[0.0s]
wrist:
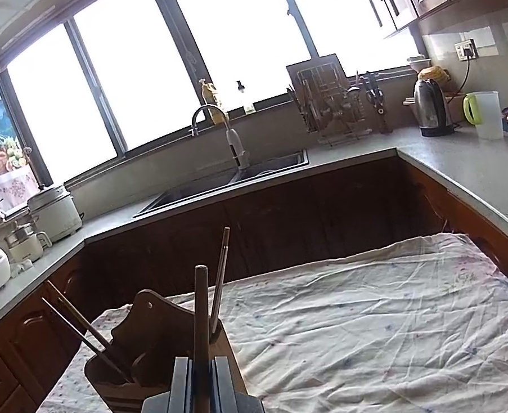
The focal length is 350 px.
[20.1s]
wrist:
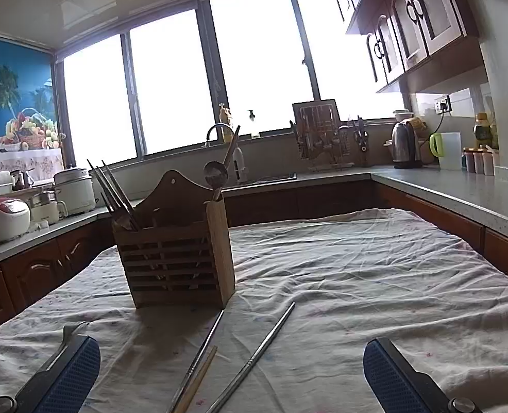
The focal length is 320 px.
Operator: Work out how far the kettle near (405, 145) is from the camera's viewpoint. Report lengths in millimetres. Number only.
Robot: 1388
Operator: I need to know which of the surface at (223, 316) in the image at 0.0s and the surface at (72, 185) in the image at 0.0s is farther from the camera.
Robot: surface at (72, 185) in the image at 0.0s
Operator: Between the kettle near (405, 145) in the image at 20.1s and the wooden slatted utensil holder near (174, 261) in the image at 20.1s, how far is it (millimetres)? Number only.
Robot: 1348
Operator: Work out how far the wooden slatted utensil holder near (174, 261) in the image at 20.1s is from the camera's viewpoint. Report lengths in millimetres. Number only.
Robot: 397
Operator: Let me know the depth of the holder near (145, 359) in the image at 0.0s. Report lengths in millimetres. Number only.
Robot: 302
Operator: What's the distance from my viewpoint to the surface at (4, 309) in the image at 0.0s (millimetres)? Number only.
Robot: 954
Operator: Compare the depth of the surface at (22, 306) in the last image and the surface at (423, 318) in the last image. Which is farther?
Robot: surface at (22, 306) in the last image
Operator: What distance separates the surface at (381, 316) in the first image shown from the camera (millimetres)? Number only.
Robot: 460
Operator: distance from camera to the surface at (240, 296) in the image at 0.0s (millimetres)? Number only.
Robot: 614
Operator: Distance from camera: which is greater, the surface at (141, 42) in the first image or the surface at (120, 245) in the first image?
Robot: surface at (141, 42) in the first image
